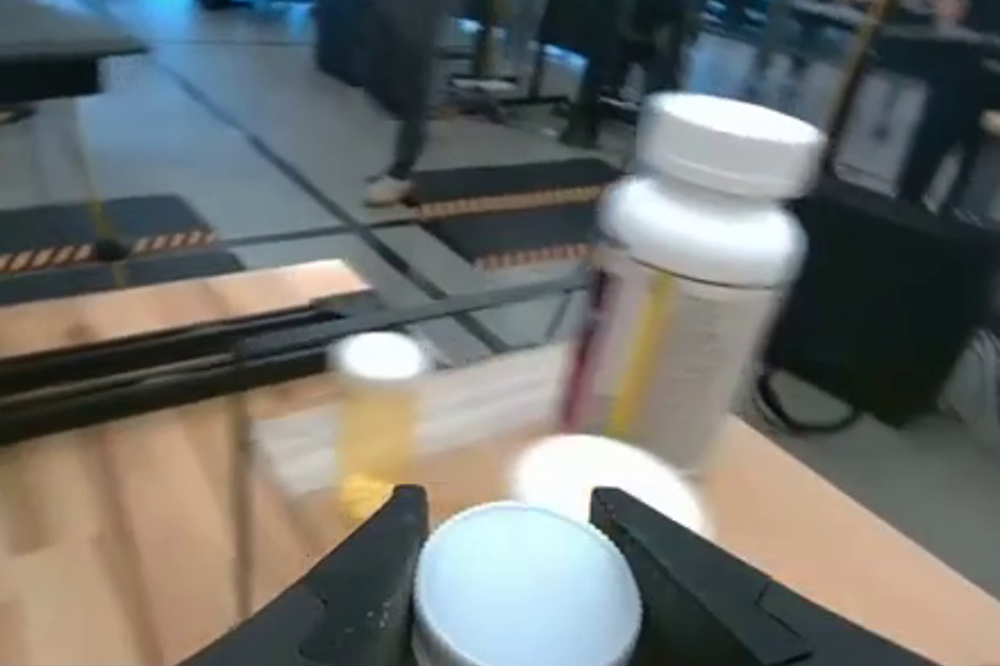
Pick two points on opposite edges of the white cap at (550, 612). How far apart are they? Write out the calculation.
Real span: about 2.6 cm
Edge pixels: (417, 612), (639, 612)
Span in pixels = 639 - 417 = 222 px
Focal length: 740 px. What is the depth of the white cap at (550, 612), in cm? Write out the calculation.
Distance from the camera = focal length * real span / span in pixels = 740 * 2.6 / 222 = 8.7 cm
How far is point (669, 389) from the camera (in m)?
0.26
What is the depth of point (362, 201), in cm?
310.5
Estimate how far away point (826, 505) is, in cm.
28.3
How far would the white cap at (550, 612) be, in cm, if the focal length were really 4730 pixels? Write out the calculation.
Distance from the camera = focal length * real span / span in pixels = 4730 * 2.6 / 222 = 55.4 cm
